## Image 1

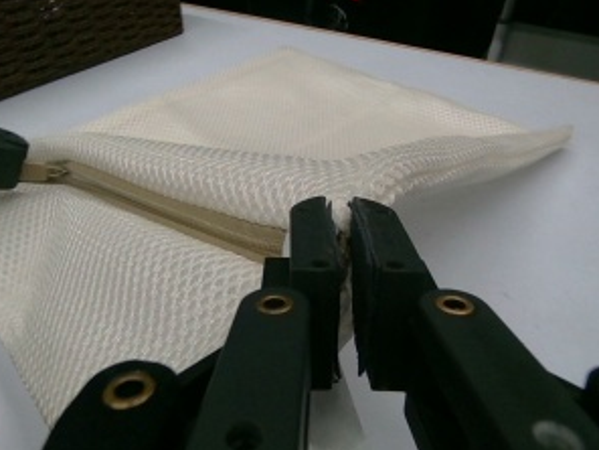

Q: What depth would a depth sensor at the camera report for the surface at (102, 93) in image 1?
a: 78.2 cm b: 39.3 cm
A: b
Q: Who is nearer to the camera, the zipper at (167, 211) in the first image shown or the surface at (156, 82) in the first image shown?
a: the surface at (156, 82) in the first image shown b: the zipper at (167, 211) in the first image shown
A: b
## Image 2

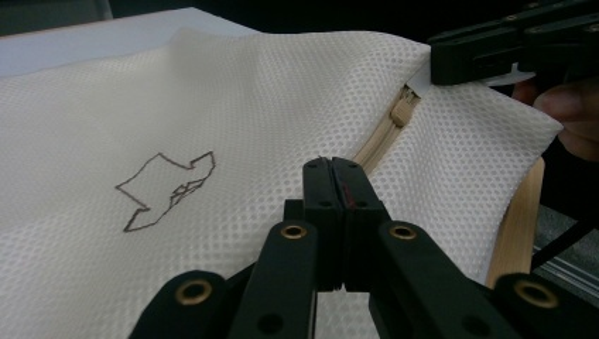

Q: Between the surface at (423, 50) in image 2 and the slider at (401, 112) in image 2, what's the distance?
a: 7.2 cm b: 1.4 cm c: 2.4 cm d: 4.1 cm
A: d
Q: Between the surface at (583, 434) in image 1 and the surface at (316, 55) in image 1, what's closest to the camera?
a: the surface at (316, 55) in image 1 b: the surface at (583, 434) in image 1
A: b
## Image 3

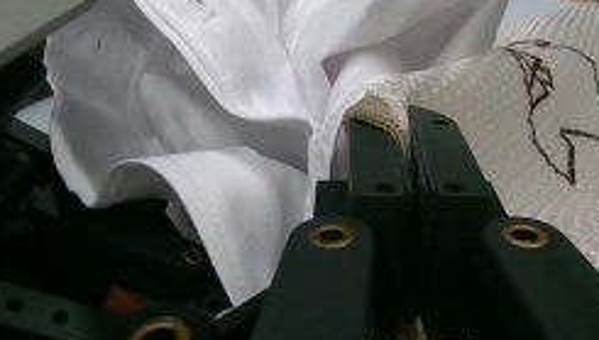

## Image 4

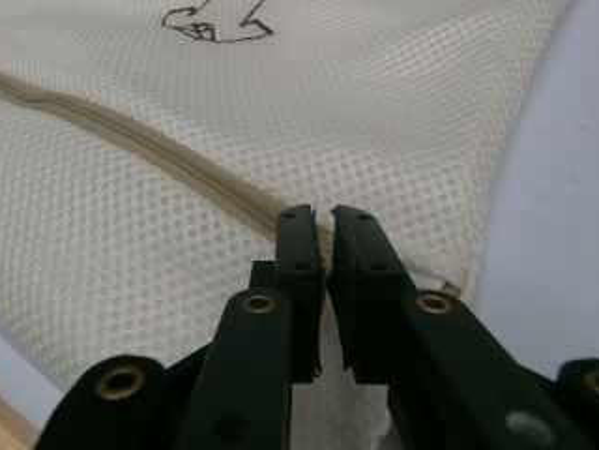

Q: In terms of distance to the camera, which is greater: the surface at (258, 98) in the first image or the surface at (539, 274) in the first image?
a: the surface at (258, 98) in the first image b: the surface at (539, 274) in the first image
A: a
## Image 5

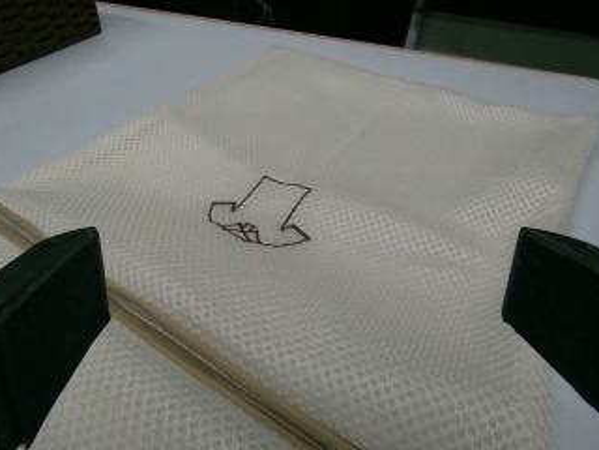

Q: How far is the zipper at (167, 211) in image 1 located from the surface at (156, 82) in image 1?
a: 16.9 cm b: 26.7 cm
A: b
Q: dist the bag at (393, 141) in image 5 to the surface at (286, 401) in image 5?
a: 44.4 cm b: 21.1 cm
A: b
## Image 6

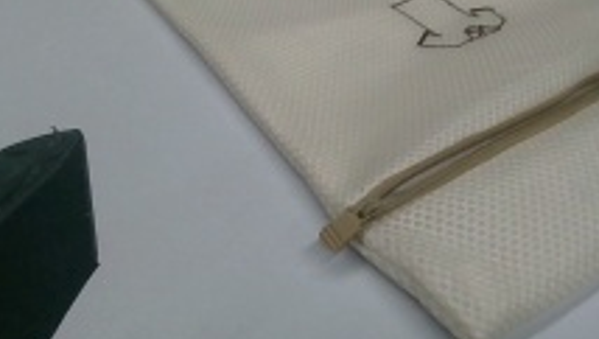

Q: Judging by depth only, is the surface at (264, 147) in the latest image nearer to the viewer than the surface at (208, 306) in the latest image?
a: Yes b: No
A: b
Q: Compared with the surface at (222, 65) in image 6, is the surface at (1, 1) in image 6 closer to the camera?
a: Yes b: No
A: b
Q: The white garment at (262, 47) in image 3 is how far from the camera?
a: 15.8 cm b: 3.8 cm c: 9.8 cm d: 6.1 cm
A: a
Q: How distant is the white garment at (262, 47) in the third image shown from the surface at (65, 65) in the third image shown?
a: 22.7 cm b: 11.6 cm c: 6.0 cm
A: c
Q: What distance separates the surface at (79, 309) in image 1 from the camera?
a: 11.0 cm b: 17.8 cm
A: b
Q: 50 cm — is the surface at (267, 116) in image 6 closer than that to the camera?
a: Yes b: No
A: a
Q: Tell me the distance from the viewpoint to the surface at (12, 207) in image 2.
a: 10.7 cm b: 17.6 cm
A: b
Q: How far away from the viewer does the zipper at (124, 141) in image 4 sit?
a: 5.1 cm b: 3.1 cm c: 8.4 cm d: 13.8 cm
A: d
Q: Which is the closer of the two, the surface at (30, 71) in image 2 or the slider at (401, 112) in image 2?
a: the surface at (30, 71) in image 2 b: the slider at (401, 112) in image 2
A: b
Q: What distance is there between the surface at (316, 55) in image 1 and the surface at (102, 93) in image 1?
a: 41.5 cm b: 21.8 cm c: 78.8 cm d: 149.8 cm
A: b
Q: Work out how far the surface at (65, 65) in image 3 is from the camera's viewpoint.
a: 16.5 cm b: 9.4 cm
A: a
